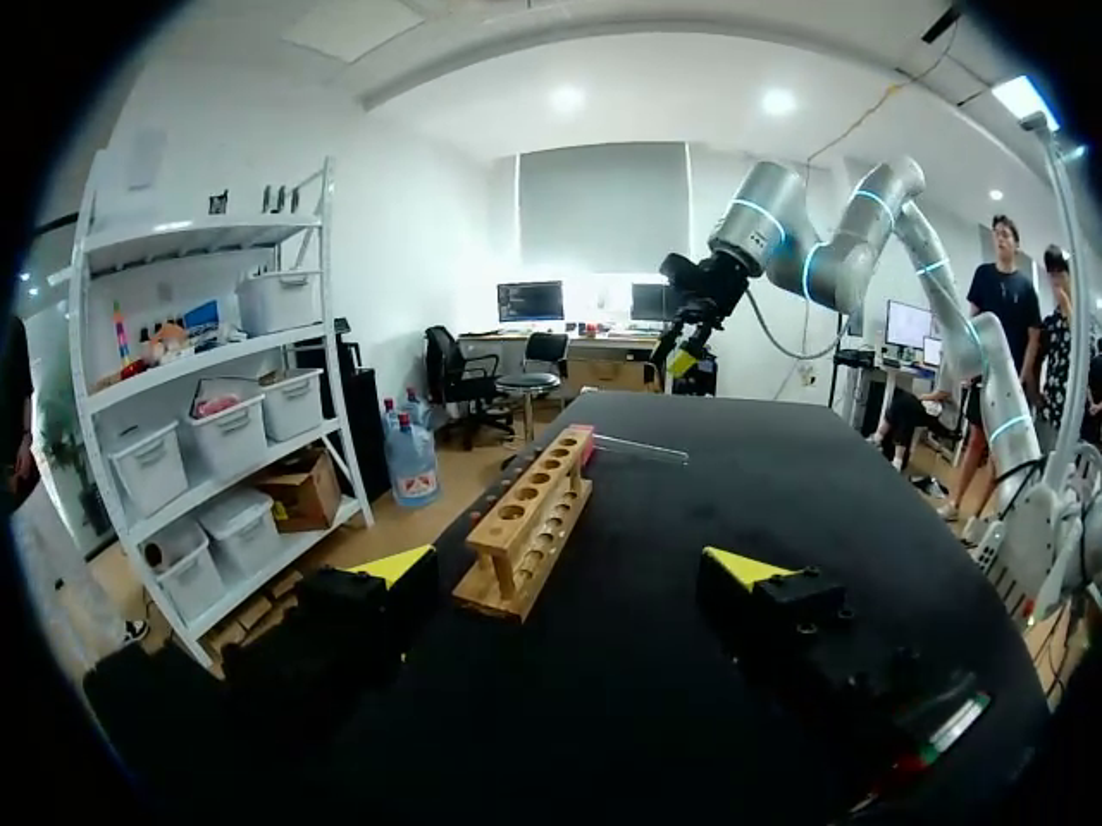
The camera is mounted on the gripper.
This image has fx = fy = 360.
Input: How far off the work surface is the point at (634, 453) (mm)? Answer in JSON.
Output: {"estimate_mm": 0}
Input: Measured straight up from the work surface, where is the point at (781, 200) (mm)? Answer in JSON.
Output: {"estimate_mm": 416}
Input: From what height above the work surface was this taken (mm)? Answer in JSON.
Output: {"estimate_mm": 244}
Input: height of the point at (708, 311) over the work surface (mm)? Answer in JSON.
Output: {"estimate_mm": 236}
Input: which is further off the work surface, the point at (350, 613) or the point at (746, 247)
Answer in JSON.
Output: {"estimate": "point at (746, 247)"}
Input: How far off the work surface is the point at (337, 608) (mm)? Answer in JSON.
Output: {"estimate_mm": 185}
